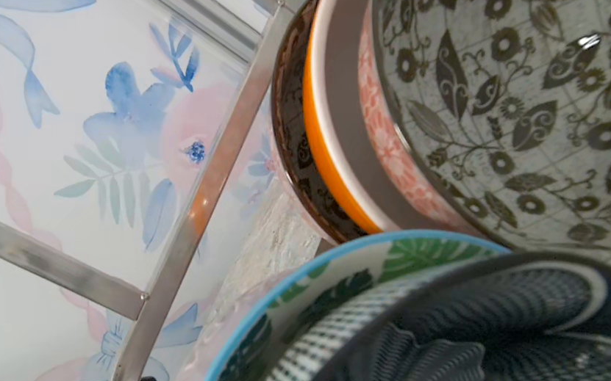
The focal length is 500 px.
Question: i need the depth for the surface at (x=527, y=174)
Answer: That's 176 millimeters.

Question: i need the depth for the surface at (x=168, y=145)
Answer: That's 616 millimeters.

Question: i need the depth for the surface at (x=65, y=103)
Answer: That's 559 millimeters.

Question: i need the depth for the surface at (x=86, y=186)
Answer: That's 567 millimeters.

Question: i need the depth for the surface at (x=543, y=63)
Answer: That's 179 millimeters.

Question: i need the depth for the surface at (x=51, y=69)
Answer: That's 552 millimeters.

